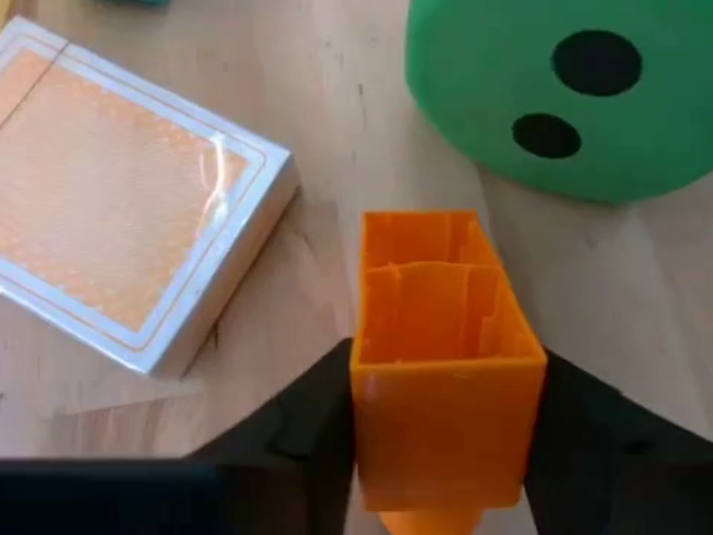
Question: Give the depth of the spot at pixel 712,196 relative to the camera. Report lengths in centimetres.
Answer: Roughly 14.0 centimetres.

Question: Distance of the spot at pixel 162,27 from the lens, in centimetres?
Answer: The depth is 16.2 centimetres.

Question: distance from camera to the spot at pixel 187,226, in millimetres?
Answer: The spot at pixel 187,226 sits about 123 millimetres away.

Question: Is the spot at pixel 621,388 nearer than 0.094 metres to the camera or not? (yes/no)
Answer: no

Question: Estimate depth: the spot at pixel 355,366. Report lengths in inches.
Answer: Roughly 3.0 inches from the viewpoint.

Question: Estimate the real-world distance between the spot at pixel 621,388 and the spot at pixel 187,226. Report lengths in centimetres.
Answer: It's about 12.2 centimetres.

